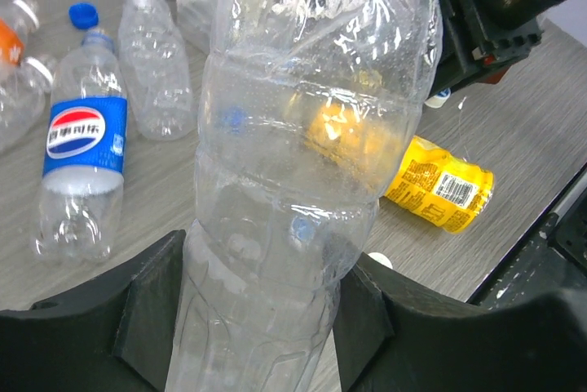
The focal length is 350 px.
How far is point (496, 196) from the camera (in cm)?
38.9
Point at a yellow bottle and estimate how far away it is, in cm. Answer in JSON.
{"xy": [440, 187], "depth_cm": 30.8}
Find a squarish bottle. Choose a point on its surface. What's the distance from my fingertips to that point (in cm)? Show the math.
Where the fingertips would meet: at (251, 240), depth ≈ 14.9 cm
Squarish bottle: at (154, 64), depth ≈ 33.1 cm
Ahead = object depth - fingertip depth = 33.1 - 14.9 = 18.2 cm
Right of the fingertips ≈ -9.6 cm
Down from the fingertips ≈ -14.3 cm
Total distance = √(ahead² + right² + down²) = √(18.2² + (-9.6)² + (-14.3)²) = 25.1 cm
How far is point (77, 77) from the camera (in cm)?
31.8
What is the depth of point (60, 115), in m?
0.30
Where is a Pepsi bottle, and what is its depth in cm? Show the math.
Location: (80, 195)
Edges: (46, 141), (123, 152)
Apparent span = √((123 - 46)² + (152 - 141)²) = 78 px
True span ≈ 6.4 cm
Distance from the camera = focal length × true span / apparent span = 350 × 6.4 / 78 = 28.7 cm
